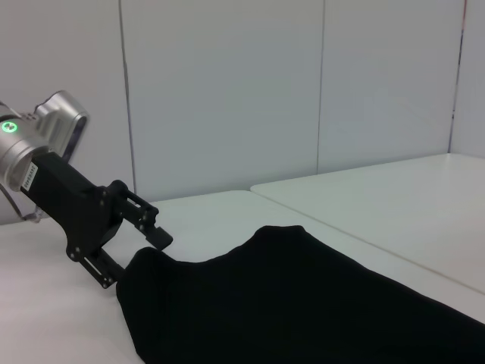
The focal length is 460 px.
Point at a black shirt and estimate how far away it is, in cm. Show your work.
Pixel: (303, 304)
Opposite edges: (117, 294), (420, 294)
Span in the image = 420 − 117 = 303 px
Physical span ≈ 29.7 cm
Distance = focal length × physical span ÷ span in the image = 460 × 29.7 ÷ 303 = 45.1 cm
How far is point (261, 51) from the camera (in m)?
0.822
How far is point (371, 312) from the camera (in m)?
0.426
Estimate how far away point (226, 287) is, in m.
0.467
